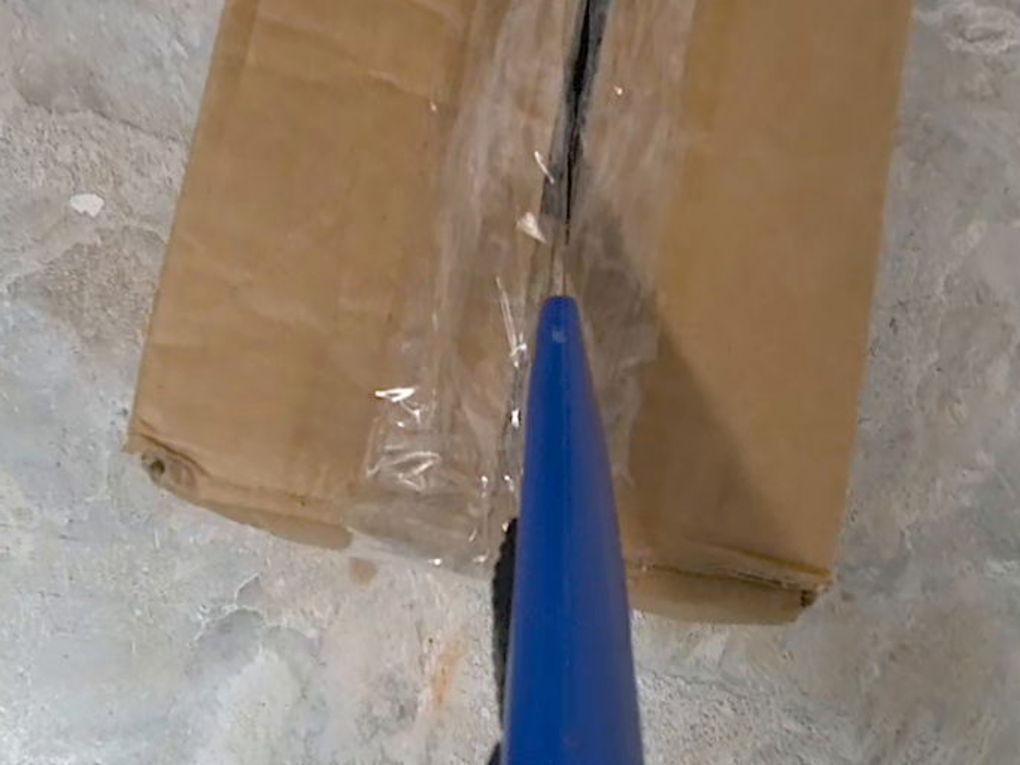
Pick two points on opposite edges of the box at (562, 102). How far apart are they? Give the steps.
Actual size ≈ 12.9 cm
Edges: (217, 42), (890, 159)
Size in the image = sqrt((890 - 217)^2 + (159 - 42)^2) = 683 px
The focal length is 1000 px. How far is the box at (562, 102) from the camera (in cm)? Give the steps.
Depth = focal length * actual size / size in the image = 1000 * 12.9 / 683 = 18.9 cm
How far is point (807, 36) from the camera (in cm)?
19.9
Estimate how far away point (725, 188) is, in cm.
19.0
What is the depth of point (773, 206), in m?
0.193
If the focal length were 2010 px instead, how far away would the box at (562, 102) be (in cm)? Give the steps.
Depth = focal length * actual size / size in the image = 2010 * 12.9 / 683 = 38.0 cm
